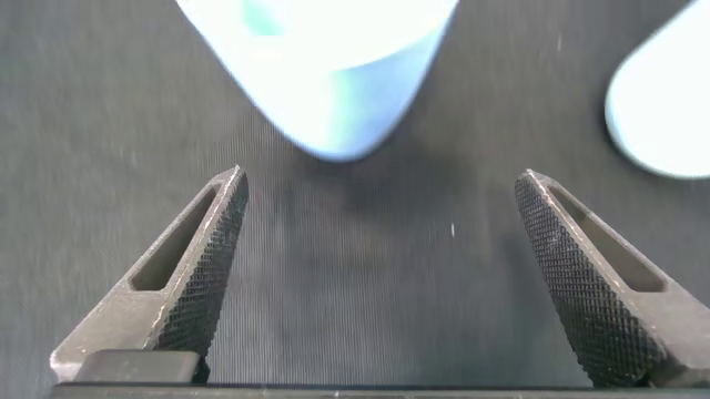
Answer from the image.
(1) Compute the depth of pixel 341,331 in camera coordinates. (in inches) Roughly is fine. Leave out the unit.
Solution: 7
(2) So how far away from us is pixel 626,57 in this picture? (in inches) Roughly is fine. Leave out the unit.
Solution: 7
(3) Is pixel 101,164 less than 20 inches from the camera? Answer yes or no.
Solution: yes
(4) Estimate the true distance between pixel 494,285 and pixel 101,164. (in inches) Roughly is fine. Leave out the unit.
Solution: 8
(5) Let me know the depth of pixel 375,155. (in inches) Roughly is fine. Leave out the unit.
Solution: 7
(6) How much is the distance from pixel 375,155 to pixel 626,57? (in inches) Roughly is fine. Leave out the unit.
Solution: 6
